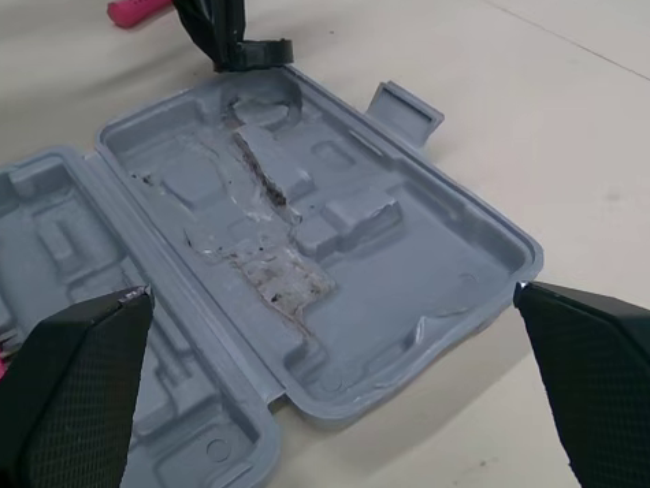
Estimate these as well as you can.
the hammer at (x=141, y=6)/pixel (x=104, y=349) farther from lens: The hammer at (x=141, y=6)
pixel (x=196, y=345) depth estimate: 19.4 cm
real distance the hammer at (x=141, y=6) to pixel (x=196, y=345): 29.3 cm
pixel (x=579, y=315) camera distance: 8.2 cm
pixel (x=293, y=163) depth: 26.4 cm
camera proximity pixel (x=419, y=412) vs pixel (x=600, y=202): Pixel (x=419, y=412)
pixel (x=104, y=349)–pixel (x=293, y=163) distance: 19.5 cm
